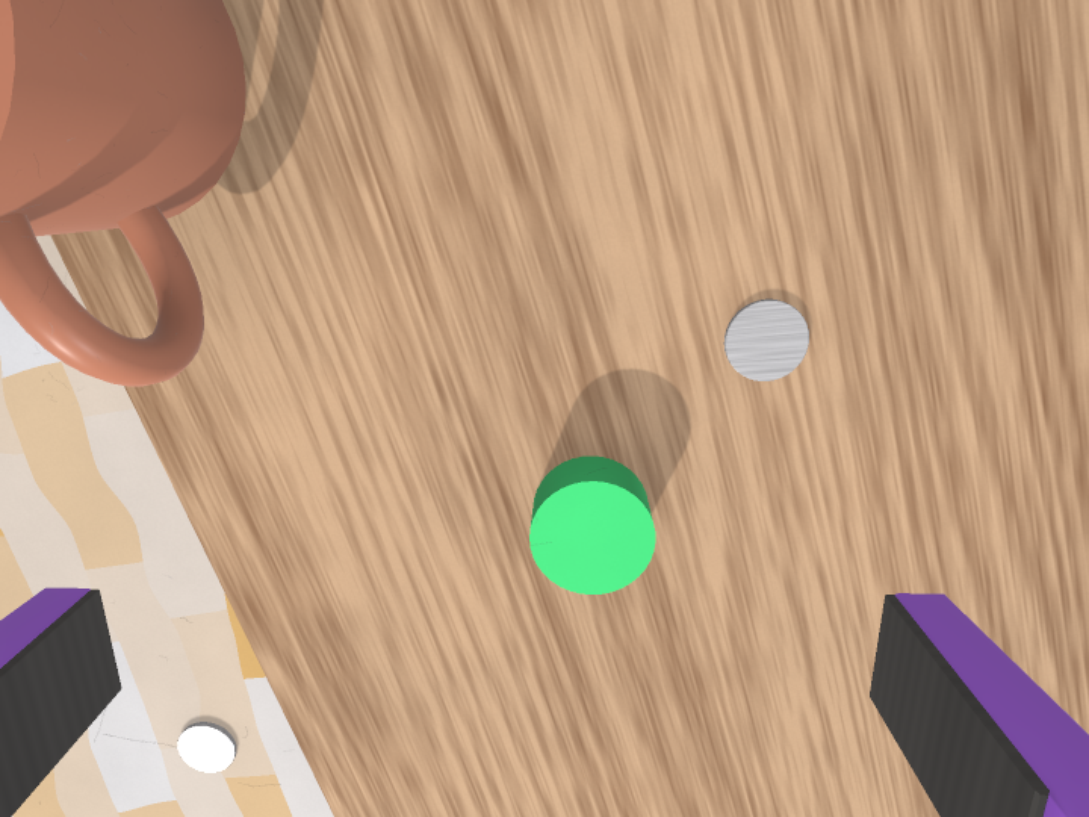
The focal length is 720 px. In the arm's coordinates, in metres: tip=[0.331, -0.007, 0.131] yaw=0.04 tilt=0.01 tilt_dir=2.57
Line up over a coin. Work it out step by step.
Coin: at (766, 339)
Where the gripper would land: (532, 402)
Gap right in the image ≈ 0.063 m
Gap up in the image ≈ 0.019 m
Image right, in the arm's axes = (cos(yaw), sin(yaw)) = (cos(0.04), sin(0.04)) = (0.999, 0.040)
Image up, in the arm's axes = (-sin(yaw), cos(yaw)) = (-0.040, 0.999)
Move = gap right * image right + gap up * image up = 0.063 * (0.999, 0.040) + 0.019 * (-0.040, 0.999) = (0.062, 0.022) m
New position = tip + move = (0.331, -0.007) + (0.062, 0.022) = (0.393, 0.015) m
Distance to move = sqrt(0.062^2 + 0.022^2) = 0.066 m
Lined up to begin with (within 0.02 m)? 0.066 >= 0.02, so no
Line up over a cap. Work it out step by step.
Cap: at (592, 525)
Where the gripper would land: (532, 402)
Gap right in the image ≈ 0.017 m
Gap up in the image ≈ -0.028 m
Image right, in the arm's axes = (cos(yaw), sin(yaw)) = (cos(0.04), sin(0.04)) = (0.999, 0.040)
Image up, in the arm's axes = (-sin(yaw), cos(yaw)) = (-0.040, 0.999)
Move = gap right * image right + gap up * image up = 0.017 * (0.999, 0.040) + (-0.028) * (-0.040, 0.999) = (0.018, -0.027) m
New position = tip + move = (0.331, -0.007) + (0.018, -0.027) = (0.349, -0.034) m
Distance to move = sqrt(0.018^2 + (-0.027)^2) = 0.032 m
Lined up to begin with (within 0.02 m)? 0.032 >= 0.02, so no
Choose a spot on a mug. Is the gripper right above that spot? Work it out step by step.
Mug: at (111, 158)
Where the gripper would land: (532, 402)
Gap right in the image ≈ -0.077 m
Gap up in the image ≈ 0.064 m
Image right, in the arm's axes = (cos(yaw), sin(yaw)) = (cos(0.04), sin(0.04)) = (0.999, 0.040)
Image up, in the arm's axes = (-sin(yaw), cos(yaw)) = (-0.040, 0.999)
Move = gap right * image right + gap up * image up = -0.077 * (0.999, 0.040) + 0.064 * (-0.040, 0.999) = (-0.079, 0.061) m
New position = tip + move = (0.331, -0.007) + (-0.079, 0.061) = (0.252, 0.054) m
Distance to move = sqrt((-0.079)^2 + 0.061^2) = 0.100 m
Lined up (within 0.02 m)? 0.100 >= 0.02, so no
